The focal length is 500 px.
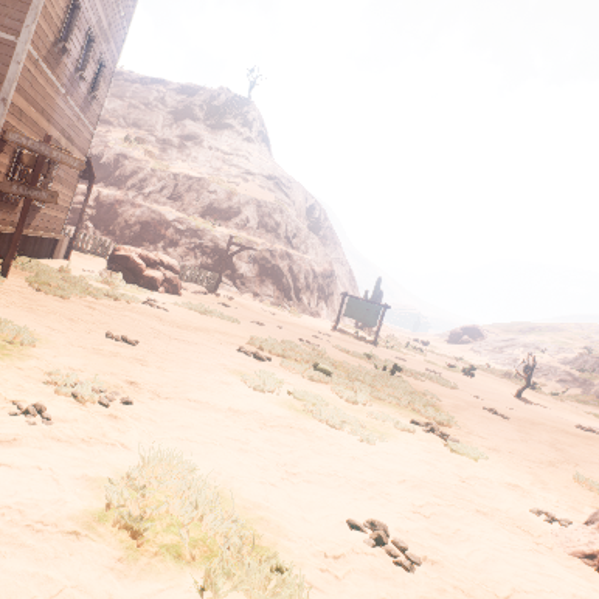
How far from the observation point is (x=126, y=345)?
27.5 ft

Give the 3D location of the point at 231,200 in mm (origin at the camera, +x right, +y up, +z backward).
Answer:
(-4791, 6906, -33362)

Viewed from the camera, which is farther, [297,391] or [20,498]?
[297,391]

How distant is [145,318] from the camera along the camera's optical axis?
11.1 m

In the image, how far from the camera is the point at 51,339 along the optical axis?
7151 millimetres

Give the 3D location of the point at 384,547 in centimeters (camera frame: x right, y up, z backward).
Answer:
(64, -195, -430)

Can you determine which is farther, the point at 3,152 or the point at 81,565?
the point at 3,152

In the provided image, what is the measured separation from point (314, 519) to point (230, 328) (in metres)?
10.3

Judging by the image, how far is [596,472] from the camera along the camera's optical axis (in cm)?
1122

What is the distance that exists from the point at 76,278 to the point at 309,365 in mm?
6926

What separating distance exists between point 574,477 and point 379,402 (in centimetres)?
354

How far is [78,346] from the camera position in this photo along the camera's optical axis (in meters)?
7.25

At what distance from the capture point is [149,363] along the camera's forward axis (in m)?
7.68

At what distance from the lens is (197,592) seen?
2.88 m

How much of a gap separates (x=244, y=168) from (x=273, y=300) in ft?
61.2

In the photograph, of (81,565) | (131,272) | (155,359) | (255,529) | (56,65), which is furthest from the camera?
(131,272)

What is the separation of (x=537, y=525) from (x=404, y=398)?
5.88 meters

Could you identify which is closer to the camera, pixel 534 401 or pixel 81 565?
pixel 81 565

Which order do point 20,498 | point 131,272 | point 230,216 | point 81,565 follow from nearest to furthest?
point 81,565
point 20,498
point 131,272
point 230,216

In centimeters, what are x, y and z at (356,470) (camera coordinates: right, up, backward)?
(60, -191, -600)

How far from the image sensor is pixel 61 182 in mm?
15286

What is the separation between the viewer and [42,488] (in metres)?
3.37

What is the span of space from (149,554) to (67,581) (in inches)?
22.9
